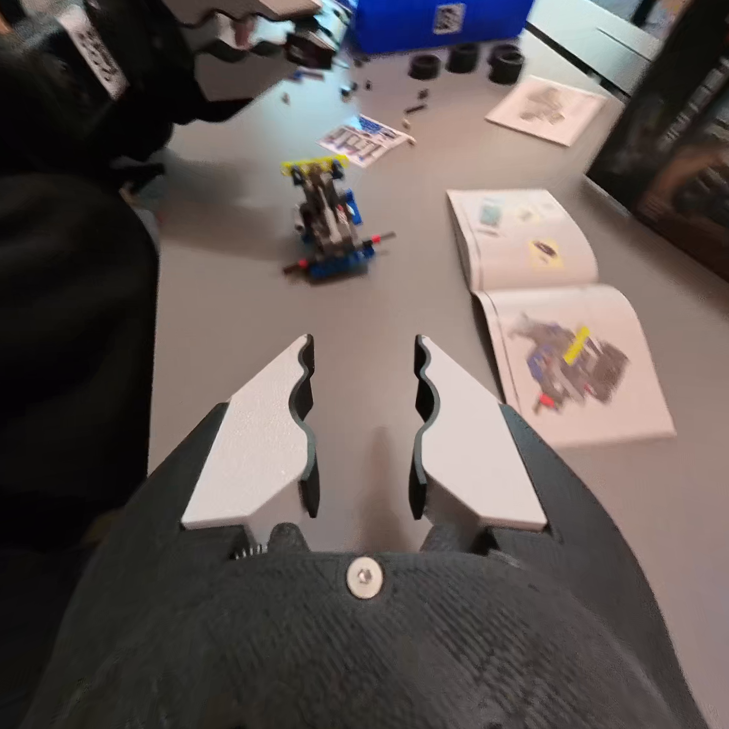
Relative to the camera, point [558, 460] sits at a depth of 0.07 m.
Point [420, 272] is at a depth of 0.27 m.
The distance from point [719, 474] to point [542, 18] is 0.76 m.
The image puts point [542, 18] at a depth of 0.53 m.
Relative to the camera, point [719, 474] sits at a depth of 0.19 m.
